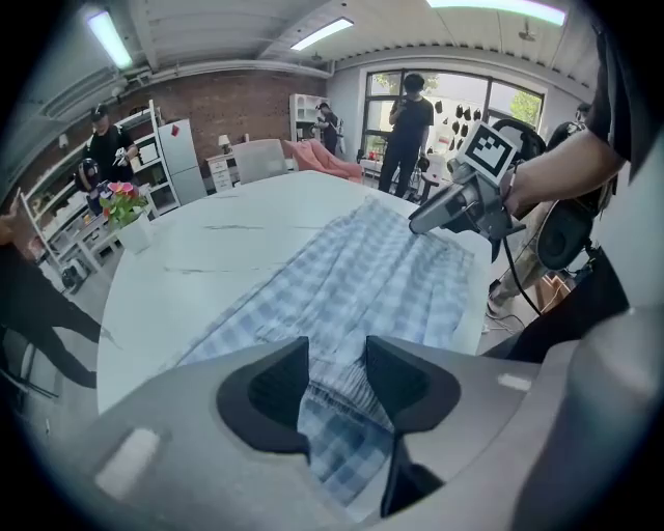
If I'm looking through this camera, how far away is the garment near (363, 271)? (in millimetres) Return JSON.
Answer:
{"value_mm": 189}
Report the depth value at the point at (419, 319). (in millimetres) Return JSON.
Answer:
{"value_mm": 143}
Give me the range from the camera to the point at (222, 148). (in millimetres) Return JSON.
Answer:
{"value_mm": 2206}
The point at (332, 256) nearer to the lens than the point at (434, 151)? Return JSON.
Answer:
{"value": true}
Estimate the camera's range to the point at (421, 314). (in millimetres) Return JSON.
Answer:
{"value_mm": 148}
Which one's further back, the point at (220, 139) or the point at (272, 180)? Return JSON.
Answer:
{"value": "point at (220, 139)"}
